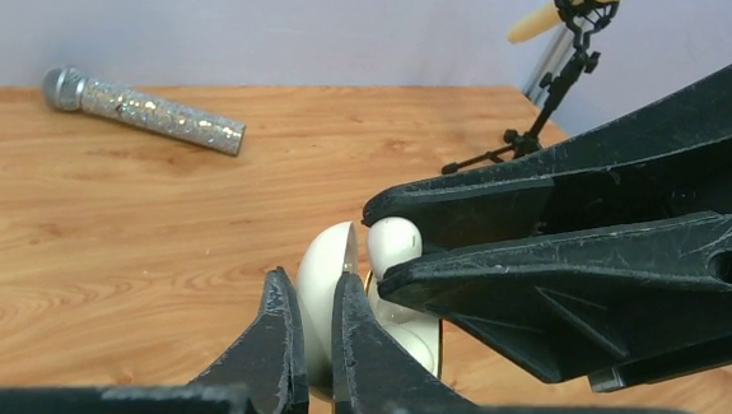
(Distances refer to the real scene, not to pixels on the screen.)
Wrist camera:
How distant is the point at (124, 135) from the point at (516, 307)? Around 0.573 m.
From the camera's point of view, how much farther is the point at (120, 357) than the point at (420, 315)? Around 0.273 m.
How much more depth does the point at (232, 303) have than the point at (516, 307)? Around 0.345 m.
